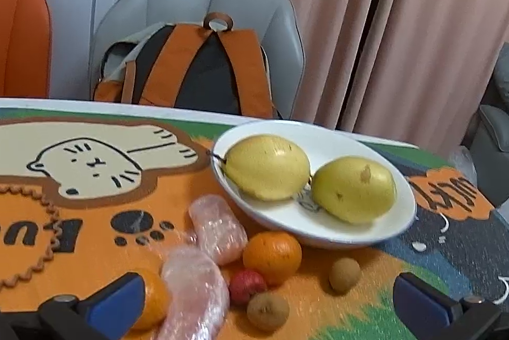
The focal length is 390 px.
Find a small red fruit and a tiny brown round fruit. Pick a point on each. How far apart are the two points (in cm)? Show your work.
Small red fruit: at (247, 282), depth ≈ 25.8 cm
Tiny brown round fruit: at (267, 310), depth ≈ 24.2 cm
Offset across the image ≈ 2.0 cm
Depth offset = 25.8 − 24.2 = 1.6 cm
Straight-line distance = √(offset across the image² + depth offset²) = √(2.0² + 1.6²) = 2.6 cm
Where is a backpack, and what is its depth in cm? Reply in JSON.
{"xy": [192, 66], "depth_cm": 71.9}
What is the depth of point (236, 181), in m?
0.342
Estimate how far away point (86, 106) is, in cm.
46.9
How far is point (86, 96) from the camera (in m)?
1.009
